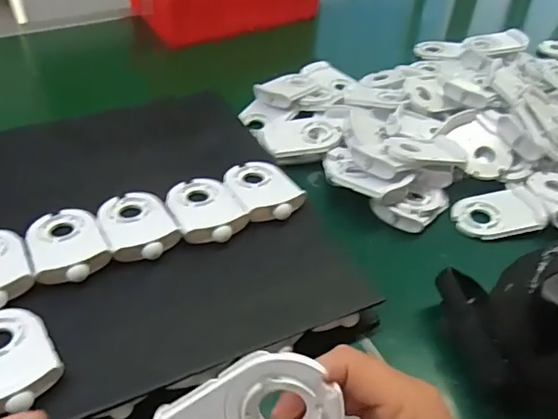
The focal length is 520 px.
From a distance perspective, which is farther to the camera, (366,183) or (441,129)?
(441,129)

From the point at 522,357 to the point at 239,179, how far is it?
28.3 cm

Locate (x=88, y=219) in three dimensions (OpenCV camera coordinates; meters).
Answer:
(-0.168, 0.009, 0.455)

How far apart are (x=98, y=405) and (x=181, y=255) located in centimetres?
14.1

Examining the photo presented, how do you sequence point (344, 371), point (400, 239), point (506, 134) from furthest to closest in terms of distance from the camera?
point (506, 134) → point (400, 239) → point (344, 371)

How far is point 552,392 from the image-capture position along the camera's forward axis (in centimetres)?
35.6

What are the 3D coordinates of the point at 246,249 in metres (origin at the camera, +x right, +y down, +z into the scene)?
(-0.028, 0.035, 0.443)

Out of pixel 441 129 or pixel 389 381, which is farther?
pixel 441 129

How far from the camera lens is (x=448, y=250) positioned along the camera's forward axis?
0.493m

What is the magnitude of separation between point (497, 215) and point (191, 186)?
1.000ft

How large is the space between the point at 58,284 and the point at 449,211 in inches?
14.79

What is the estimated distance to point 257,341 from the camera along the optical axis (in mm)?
385

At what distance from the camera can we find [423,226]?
0.504m

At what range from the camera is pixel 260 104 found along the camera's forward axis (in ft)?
2.170

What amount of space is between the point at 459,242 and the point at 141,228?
0.977 feet

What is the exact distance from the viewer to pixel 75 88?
4.386ft

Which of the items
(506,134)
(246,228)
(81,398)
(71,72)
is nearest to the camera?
(81,398)

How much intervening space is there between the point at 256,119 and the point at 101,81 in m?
0.842

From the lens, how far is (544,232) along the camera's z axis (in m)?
0.511

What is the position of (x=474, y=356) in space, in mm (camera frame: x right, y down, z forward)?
(147, 110, 392)

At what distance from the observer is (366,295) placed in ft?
1.370

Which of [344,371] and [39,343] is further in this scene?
[39,343]

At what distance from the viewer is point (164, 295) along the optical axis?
41.0 cm
